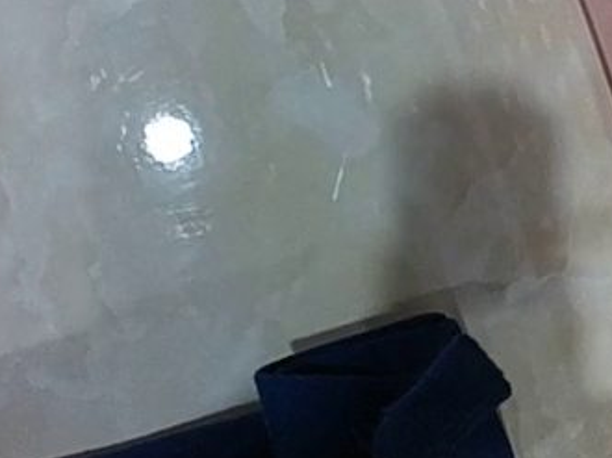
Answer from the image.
* **the point at 106,375 distance from lens:** 14.6 cm.
* **the point at 177,381 depth value:** 14.6 cm.
* **the point at 470,199 distance from lens:** 14.1 cm.
* **the point at 503,197 distance from lens:** 14.0 cm.
